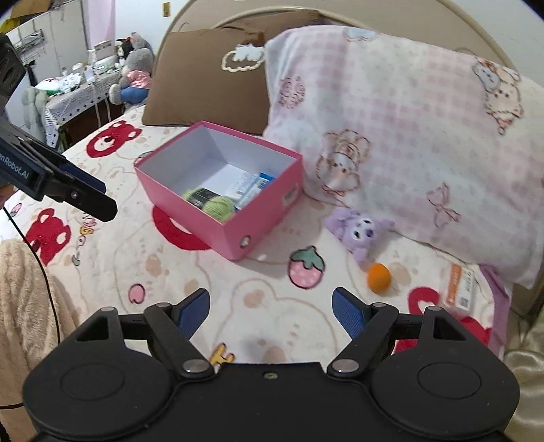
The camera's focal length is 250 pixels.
1. Depth to the small carton at (458, 289), please. In cm, please. Roughly is fine.
Along the camera's viewing axis, the small carton at (458, 289) is 32 centimeters out.
2. Depth to the purple plush at (360, 231), please. In cm, please. Roughly is fine.
Along the camera's viewing axis, the purple plush at (360, 231) is 41 centimeters out.
3. Depth to the pink box at (235, 234), please. In cm, please. Roughly is fine.
Along the camera's viewing axis, the pink box at (235, 234) is 39 centimeters out.
4. Depth to pixel (417, 68), please. In cm, please. Roughly is fine.
Along the camera's viewing axis, pixel (417, 68) is 32 centimeters out.
5. Depth to pixel (95, 403), please. In cm, please. Roughly is fine.
Along the camera's viewing axis, pixel (95, 403) is 4 centimeters out.
6. Depth to the orange ball at (379, 277), please. In cm, please. Roughly is fine.
Along the camera's viewing axis, the orange ball at (379, 277) is 36 centimeters out.
7. How far does the pink pillow at (408, 135) lie from the point of view of this shot? In cm, please. Roughly is fine.
The distance from the camera to the pink pillow at (408, 135) is 38 centimeters.
